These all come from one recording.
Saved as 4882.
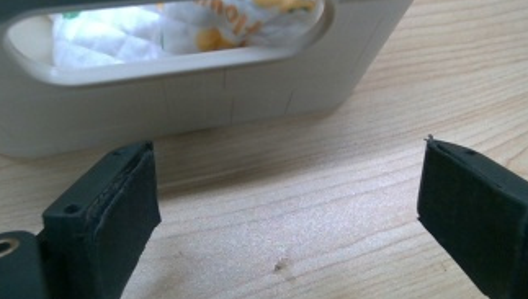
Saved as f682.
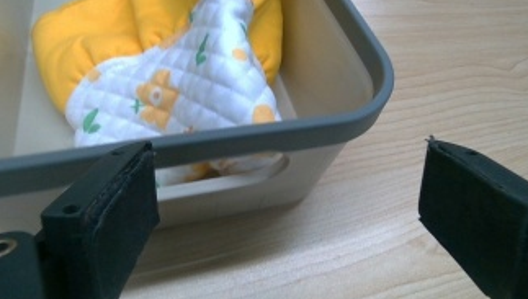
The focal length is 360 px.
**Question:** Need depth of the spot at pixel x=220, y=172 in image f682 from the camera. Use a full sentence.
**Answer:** The photo places the spot at pixel x=220, y=172 in image f682 at a depth of 162 millimeters.

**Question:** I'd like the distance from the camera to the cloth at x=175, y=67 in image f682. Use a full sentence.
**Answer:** The range from the camera to the cloth at x=175, y=67 in image f682 is 181 millimeters.

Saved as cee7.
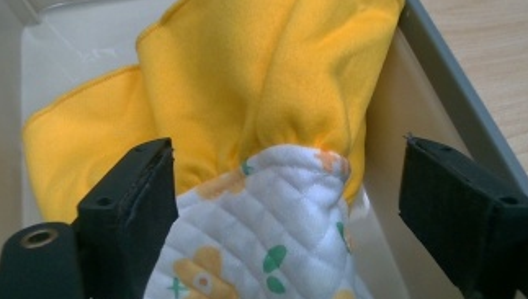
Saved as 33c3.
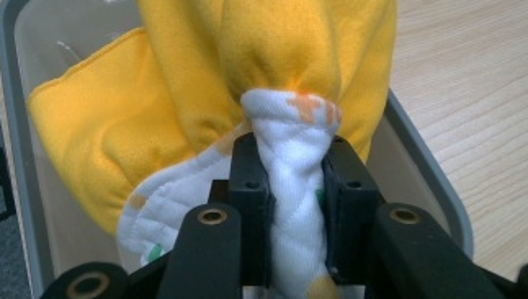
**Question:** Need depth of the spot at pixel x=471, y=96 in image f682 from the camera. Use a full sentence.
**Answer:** Looking through the camera, the spot at pixel x=471, y=96 in image f682 is about 294 millimeters away.

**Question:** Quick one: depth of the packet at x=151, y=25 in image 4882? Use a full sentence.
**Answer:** The camera is separated from the packet at x=151, y=25 in image 4882 by 136 millimeters.

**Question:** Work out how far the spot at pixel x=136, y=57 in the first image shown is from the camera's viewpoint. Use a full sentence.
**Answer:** The spot at pixel x=136, y=57 in the first image shown sits 135 millimeters from the camera.

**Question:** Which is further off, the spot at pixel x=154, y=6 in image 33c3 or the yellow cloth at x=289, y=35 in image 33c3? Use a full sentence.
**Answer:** Between the spot at pixel x=154, y=6 in image 33c3 and the yellow cloth at x=289, y=35 in image 33c3, the one lying at greater depth is the spot at pixel x=154, y=6 in image 33c3.

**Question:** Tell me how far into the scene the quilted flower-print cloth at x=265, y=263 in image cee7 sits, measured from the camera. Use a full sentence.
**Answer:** Along the camera's viewing axis, the quilted flower-print cloth at x=265, y=263 in image cee7 is 109 millimeters out.

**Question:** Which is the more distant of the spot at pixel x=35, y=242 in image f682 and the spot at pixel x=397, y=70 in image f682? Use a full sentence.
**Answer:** Of the spot at pixel x=35, y=242 in image f682 and the spot at pixel x=397, y=70 in image f682, the more distant from the viewpoint is the spot at pixel x=397, y=70 in image f682.

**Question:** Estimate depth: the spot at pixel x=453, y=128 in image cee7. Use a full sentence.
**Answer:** The distance from the camera to the spot at pixel x=453, y=128 in image cee7 is 127 millimeters.

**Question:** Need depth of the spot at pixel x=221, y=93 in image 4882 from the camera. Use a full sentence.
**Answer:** The spot at pixel x=221, y=93 in image 4882 appears at a camera distance of 128 millimeters.

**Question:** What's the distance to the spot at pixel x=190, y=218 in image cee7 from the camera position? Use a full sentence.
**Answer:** The camera is separated from the spot at pixel x=190, y=218 in image cee7 by 135 millimeters.

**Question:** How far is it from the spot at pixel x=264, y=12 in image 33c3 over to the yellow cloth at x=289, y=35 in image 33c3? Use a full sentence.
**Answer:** In the real scene, the spot at pixel x=264, y=12 in image 33c3 and the yellow cloth at x=289, y=35 in image 33c3 are separated by 7 millimeters, point to point.

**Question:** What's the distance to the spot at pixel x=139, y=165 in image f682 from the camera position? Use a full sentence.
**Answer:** Relative to the camera, the spot at pixel x=139, y=165 in image f682 sits at a depth of 83 millimeters.

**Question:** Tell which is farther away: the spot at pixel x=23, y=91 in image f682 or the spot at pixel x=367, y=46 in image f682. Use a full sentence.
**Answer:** Ranking the spot at pixel x=23, y=91 in image f682 and the spot at pixel x=367, y=46 in image f682 by depth, the farther comes out as the spot at pixel x=23, y=91 in image f682.

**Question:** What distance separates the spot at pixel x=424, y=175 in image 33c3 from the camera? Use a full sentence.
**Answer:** The spot at pixel x=424, y=175 in image 33c3 has a depth from the camera of 182 millimeters.

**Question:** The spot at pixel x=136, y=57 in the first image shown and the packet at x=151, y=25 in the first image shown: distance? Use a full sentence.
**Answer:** The actual distance between the spot at pixel x=136, y=57 in the first image shown and the packet at x=151, y=25 in the first image shown is close to 14 millimeters.

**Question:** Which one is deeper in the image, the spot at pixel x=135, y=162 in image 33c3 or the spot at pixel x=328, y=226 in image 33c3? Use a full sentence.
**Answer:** In terms of distance to the camera, between the spot at pixel x=328, y=226 in image 33c3 and the spot at pixel x=135, y=162 in image 33c3 the larger belongs to the spot at pixel x=135, y=162 in image 33c3.

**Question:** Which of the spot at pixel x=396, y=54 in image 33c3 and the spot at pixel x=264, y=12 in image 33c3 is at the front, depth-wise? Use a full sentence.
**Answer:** Of the spot at pixel x=396, y=54 in image 33c3 and the spot at pixel x=264, y=12 in image 33c3, the shallower in depth is the spot at pixel x=264, y=12 in image 33c3.

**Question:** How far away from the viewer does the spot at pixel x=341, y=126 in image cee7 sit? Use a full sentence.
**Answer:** The camera's distance to the spot at pixel x=341, y=126 in image cee7 comes out to 102 millimeters.

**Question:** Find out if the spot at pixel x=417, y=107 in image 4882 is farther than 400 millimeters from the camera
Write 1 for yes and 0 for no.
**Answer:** 0

